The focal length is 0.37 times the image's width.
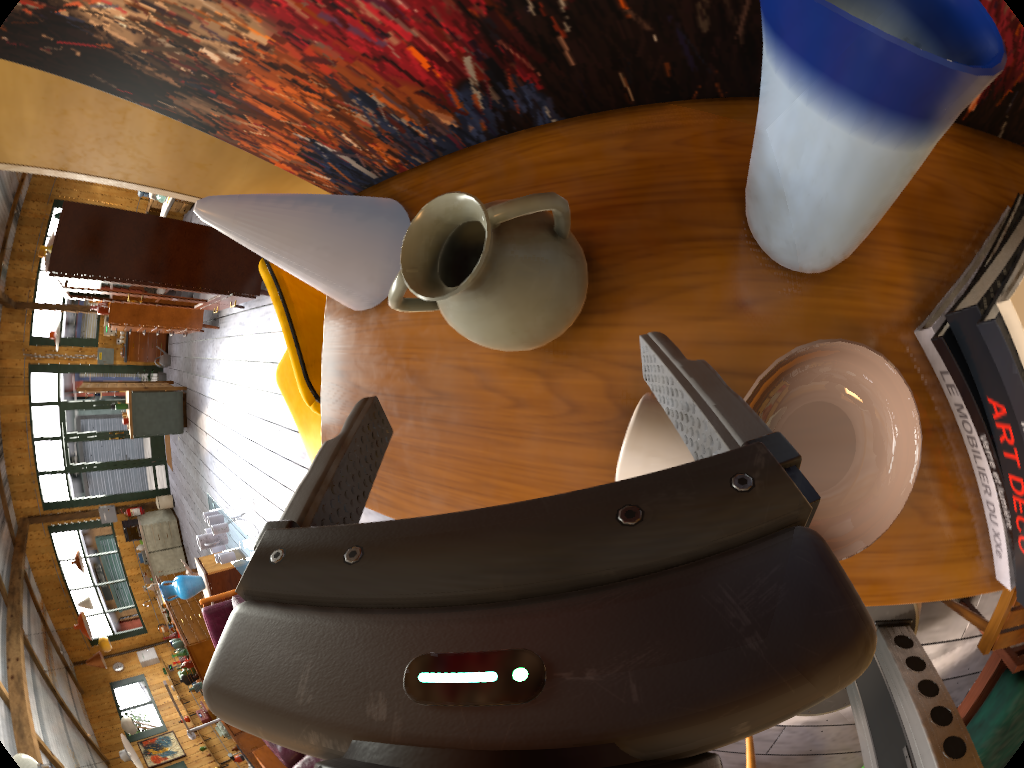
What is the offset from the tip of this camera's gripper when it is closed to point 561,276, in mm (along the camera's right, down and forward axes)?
(36, -77, 104)

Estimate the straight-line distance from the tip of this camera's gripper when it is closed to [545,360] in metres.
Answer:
0.220

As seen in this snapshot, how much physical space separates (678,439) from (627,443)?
0.117 feet

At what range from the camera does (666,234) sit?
0.307m

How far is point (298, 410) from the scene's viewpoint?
1.201 m

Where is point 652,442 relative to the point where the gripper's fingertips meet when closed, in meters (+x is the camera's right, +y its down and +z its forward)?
(0.097, 0.039, 0.089)

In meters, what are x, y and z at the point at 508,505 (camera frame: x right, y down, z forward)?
(-0.001, 0.022, 0.065)

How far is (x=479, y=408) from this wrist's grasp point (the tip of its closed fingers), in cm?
25.7

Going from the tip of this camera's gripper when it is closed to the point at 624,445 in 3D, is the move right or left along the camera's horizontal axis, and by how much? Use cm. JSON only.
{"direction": "right", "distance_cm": 7.9}

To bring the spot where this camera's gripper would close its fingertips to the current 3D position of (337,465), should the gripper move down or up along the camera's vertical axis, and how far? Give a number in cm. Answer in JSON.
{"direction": "down", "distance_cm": 2.6}

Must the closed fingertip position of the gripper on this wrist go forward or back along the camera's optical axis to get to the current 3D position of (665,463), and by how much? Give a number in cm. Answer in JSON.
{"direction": "forward", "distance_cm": 8.2}

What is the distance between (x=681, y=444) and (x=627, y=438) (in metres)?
0.038

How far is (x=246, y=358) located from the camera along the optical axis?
240.1cm

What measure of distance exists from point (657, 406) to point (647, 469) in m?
0.046

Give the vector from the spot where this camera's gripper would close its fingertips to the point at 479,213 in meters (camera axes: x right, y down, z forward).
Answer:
(-0.019, -0.108, 0.068)

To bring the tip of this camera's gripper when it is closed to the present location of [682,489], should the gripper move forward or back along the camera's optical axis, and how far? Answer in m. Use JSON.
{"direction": "back", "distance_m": 0.095}

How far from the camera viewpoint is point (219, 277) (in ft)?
5.312

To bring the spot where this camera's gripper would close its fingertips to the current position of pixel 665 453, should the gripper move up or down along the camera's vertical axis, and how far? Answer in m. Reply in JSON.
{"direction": "down", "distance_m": 0.046}

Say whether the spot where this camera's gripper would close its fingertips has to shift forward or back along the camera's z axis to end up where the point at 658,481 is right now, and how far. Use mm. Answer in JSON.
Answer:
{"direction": "back", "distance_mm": 92}

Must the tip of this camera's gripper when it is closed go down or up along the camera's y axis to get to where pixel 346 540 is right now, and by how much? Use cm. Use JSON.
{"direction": "down", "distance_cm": 3.0}
